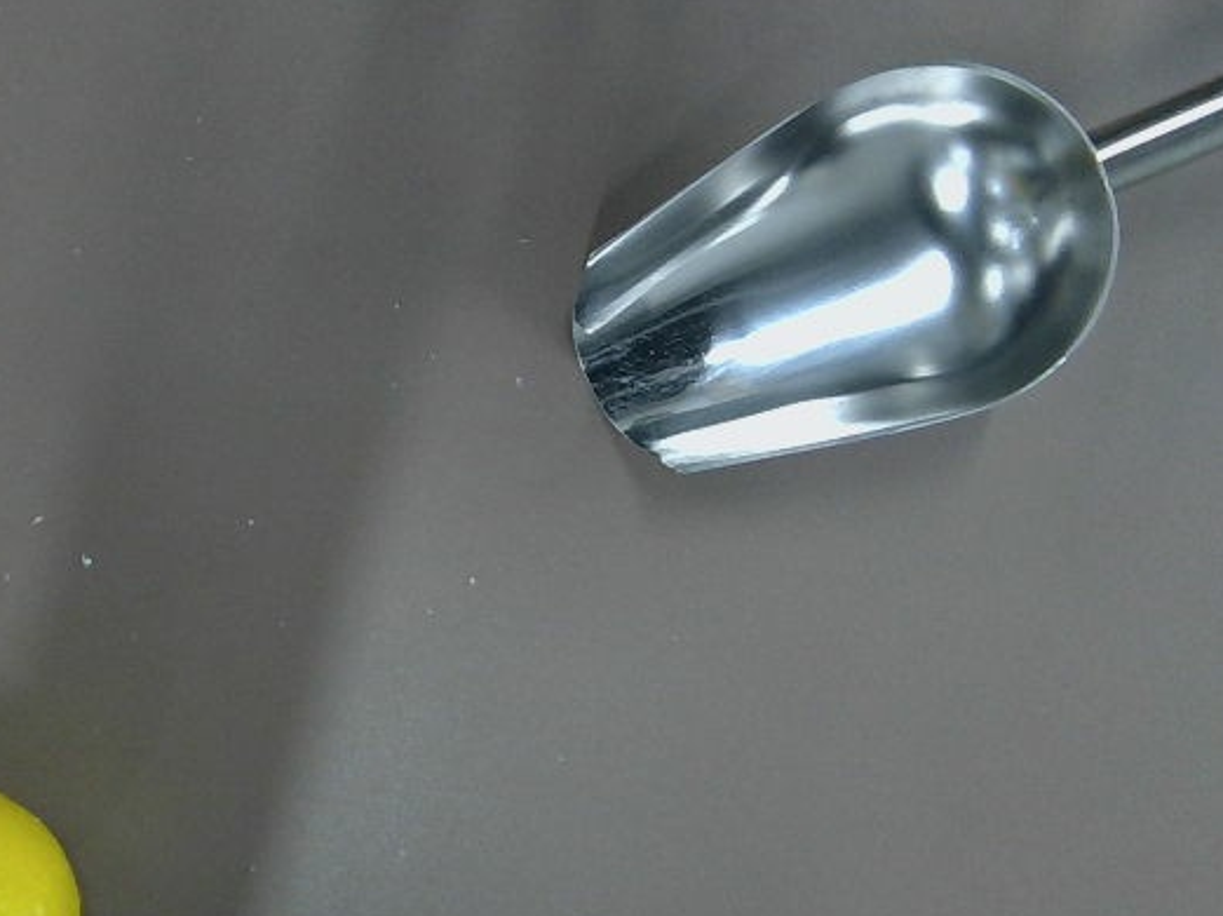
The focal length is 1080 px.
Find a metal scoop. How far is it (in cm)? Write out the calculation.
Position in the image: (853, 268)
Edge pixels: (884, 74), (954, 420)
Size in the image = sqrt((954 - 884)**2 + (420 - 74)**2) = 353 px
True size ~ 10.1 cm
Distance from the camera = focal length * true size / size in the image = 1080 * 10.1 / 353 = 30.9 cm
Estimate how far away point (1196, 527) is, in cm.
33.3
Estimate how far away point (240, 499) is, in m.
0.332
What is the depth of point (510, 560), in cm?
33.2
